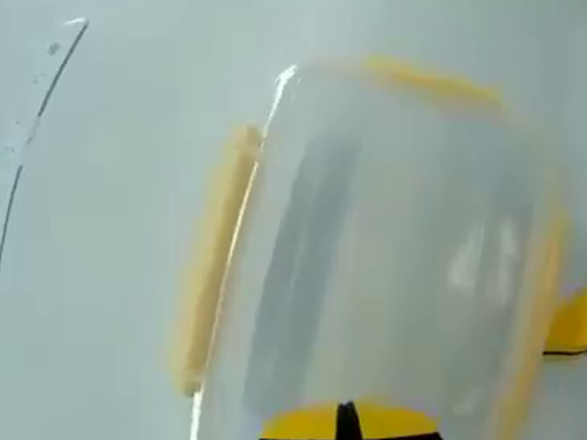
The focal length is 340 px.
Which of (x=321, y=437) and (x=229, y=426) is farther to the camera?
(x=229, y=426)

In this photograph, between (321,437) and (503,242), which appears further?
(503,242)

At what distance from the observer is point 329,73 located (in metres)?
0.223

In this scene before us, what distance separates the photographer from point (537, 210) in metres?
0.186

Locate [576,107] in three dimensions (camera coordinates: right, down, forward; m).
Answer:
(0.222, -0.098, 0.192)

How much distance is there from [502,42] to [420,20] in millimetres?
70

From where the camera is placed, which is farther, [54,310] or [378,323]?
[54,310]

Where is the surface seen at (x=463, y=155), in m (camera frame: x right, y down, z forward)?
(0.109, -0.044, 0.200)

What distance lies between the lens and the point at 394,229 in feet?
0.652

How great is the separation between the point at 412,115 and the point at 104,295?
253 millimetres

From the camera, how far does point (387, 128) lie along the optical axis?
0.210m

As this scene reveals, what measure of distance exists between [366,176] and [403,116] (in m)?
0.050

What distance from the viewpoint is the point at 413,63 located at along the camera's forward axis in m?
0.216

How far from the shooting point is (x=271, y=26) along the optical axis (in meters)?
0.238

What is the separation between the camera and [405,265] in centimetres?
19.4

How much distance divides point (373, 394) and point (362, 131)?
167 mm

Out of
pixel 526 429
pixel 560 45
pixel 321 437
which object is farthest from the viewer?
pixel 560 45

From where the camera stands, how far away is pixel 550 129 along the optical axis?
0.193 m

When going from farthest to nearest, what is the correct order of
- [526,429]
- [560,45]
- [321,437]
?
1. [560,45]
2. [526,429]
3. [321,437]

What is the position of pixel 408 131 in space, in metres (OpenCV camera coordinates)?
(0.074, -0.059, 0.208)

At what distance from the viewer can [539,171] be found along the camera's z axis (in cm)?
19.0

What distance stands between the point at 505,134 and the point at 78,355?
0.363 m

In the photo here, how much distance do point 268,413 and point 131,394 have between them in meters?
0.106
